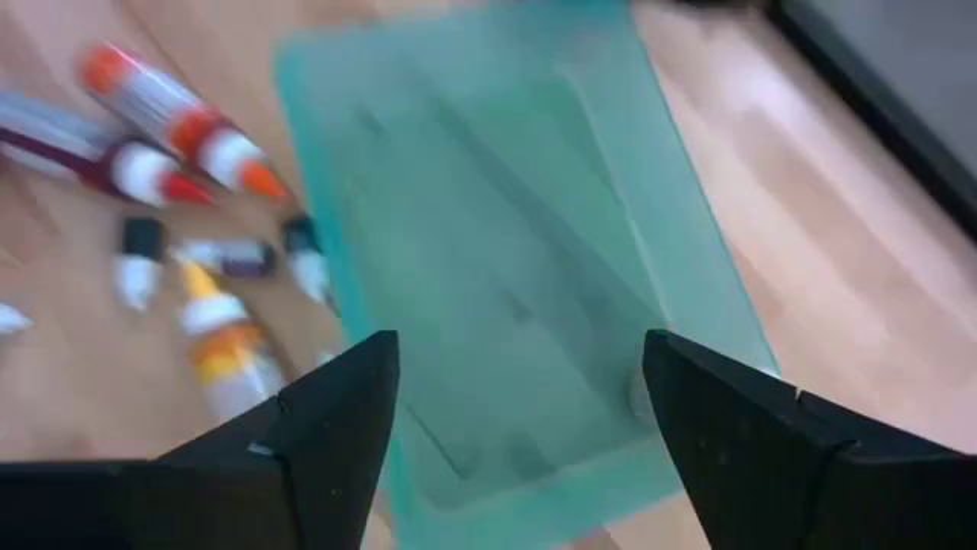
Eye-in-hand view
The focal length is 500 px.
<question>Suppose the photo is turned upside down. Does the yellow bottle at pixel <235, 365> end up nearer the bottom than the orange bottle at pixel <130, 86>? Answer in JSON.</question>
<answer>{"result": "no"}</answer>
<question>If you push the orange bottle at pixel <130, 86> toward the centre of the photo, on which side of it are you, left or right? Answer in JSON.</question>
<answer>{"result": "left"}</answer>
